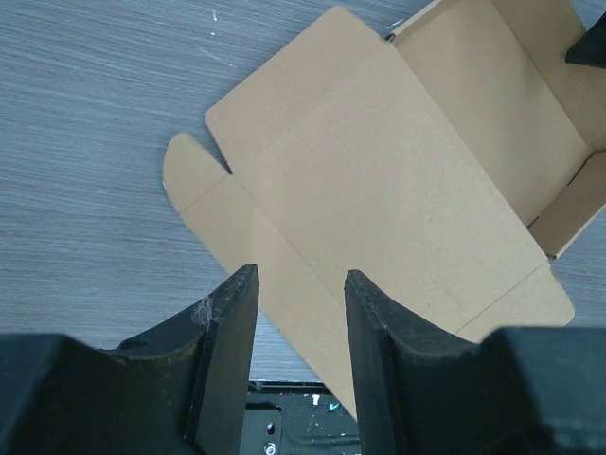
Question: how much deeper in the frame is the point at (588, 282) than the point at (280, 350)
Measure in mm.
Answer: 90 millimeters behind.

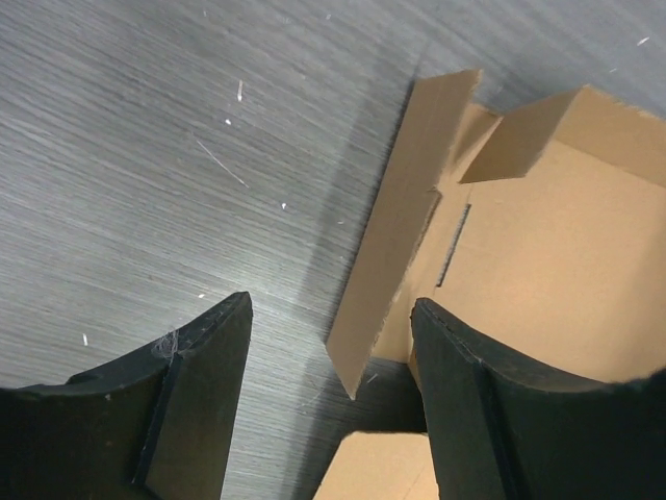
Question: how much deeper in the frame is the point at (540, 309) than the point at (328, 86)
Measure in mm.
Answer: 80 millimeters behind.

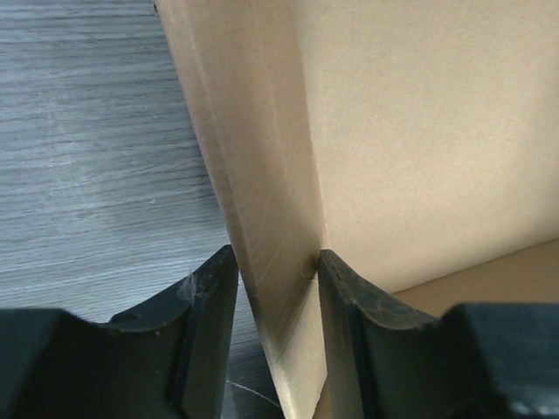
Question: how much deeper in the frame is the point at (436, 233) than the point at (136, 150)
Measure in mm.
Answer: 60 millimeters behind.

